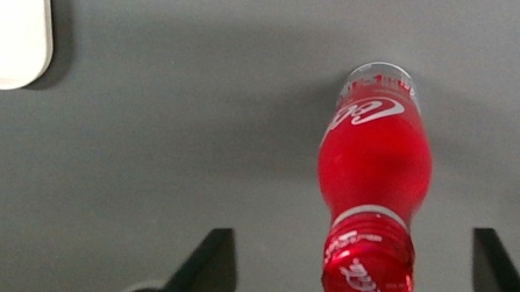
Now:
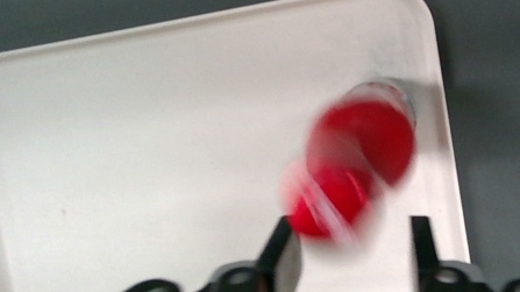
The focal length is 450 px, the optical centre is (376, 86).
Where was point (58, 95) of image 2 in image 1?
out of view
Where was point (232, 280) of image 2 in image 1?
on the gripper
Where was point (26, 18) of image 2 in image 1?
out of view
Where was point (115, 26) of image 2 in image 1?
out of view
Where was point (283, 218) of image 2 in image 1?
on the gripper
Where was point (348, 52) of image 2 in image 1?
out of view
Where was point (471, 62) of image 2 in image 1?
out of view
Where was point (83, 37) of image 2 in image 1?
out of view
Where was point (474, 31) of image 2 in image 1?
out of view
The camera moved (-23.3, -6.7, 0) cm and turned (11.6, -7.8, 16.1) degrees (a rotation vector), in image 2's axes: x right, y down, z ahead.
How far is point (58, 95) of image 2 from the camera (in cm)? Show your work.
Same point in image 1: out of view, so can't triangulate
Estimated depth ≈ 33.7 cm
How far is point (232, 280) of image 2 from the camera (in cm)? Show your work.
Same point in image 1: it moves with the camera, so can't triangulate
Estimated depth ≈ 10.6 cm
